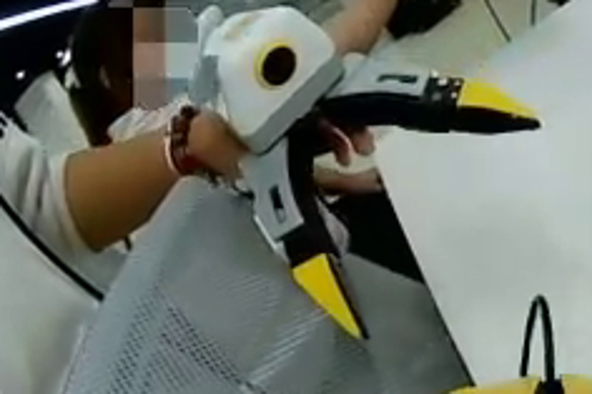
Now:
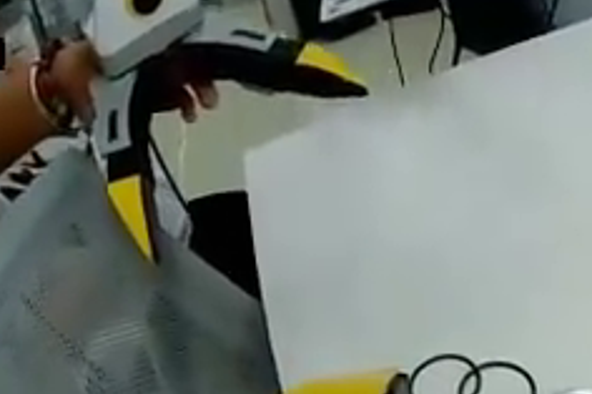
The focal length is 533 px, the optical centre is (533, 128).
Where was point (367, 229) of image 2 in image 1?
[520, 182]
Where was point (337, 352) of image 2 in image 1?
[520, 316]
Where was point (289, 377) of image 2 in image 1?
[473, 356]
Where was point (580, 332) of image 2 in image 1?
out of view
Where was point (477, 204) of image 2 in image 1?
out of view
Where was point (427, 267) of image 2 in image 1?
out of view
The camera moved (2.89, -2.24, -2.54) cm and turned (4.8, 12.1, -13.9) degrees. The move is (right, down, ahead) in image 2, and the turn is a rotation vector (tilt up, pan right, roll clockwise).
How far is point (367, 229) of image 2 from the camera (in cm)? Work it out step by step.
In image 1: (520, 182)
Lens distortion: too large to triangulate
Estimated depth ~ 42.4 cm
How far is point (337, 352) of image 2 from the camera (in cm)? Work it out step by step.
In image 1: (520, 316)
Lens distortion: too large to triangulate
Estimated depth ~ 31.1 cm
